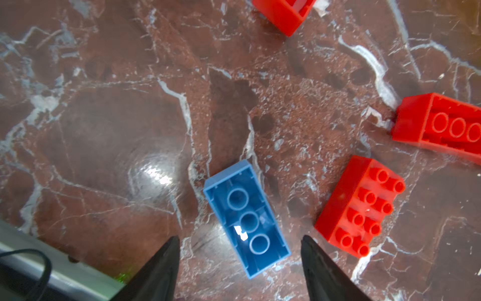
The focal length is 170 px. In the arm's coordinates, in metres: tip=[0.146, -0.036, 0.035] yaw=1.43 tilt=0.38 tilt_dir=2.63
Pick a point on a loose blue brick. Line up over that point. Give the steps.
Loose blue brick: pixel (247, 221)
Spot straight below the gripper: (235, 233)
Error right in the picture ≈ 0.008 m
Error up in the picture ≈ 0.006 m
Picture right, in the arm's axes = (cos(yaw), sin(yaw)) = (cos(1.43), sin(1.43)) = (0.140, 0.990)
Picture up, in the arm's axes = (-sin(yaw), cos(yaw)) = (-0.990, 0.140)
Move = error right × picture right + error up × picture up = 0.008 × (0.140, 0.990) + 0.006 × (-0.990, 0.140) = (-0.005, 0.009) m
Goal = tip + move = (0.146, -0.036) + (-0.005, 0.009) = (0.141, -0.027) m
Length of the move = √((-0.005)² + 0.009²) = 0.010 m
Lined up before the move (within 0.02 m)? 0.010 < 0.02, so yes
